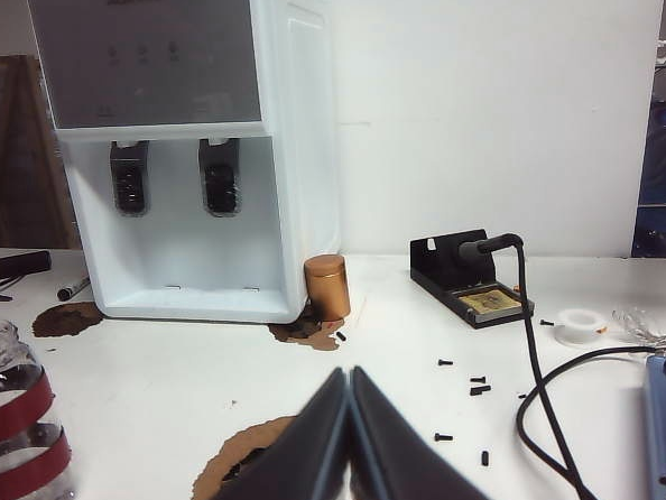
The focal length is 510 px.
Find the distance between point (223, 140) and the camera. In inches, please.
20.1 inches

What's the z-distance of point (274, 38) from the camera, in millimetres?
476 millimetres

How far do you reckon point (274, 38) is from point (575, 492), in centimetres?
44.1 centimetres

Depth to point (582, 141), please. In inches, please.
27.2 inches

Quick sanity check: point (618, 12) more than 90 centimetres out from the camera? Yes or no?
no

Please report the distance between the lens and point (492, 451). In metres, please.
0.383 metres

